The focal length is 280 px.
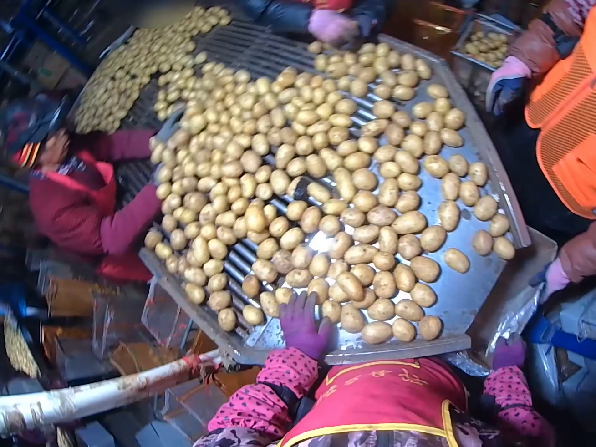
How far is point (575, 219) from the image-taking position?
0.46 meters

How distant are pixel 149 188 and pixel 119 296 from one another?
153.2 cm

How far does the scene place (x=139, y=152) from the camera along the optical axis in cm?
85.5

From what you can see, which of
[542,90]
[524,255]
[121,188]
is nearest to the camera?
[542,90]

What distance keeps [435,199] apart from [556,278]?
371mm

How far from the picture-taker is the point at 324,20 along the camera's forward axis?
610mm

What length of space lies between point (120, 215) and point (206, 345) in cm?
50.4

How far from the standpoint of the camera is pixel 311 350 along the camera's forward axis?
533 mm

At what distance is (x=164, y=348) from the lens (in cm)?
90.1

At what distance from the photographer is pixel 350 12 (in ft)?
2.24

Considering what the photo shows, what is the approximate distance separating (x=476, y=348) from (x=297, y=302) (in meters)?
0.59

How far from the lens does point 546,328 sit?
2.295 ft

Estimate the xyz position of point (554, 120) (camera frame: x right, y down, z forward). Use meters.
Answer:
(0.519, -0.226, 0.368)

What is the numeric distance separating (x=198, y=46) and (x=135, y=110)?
374 millimetres

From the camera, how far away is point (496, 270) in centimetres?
52.2

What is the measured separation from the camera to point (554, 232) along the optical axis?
0.61m

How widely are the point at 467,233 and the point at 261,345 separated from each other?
57.7 centimetres

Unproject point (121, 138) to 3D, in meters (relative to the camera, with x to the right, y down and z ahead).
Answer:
(-0.629, -0.290, 0.803)

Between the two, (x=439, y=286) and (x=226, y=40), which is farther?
(x=226, y=40)

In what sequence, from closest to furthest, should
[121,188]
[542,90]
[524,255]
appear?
[542,90], [524,255], [121,188]

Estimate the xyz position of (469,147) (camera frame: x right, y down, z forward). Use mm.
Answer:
(421, -194, 586)

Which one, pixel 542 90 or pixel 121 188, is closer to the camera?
pixel 542 90
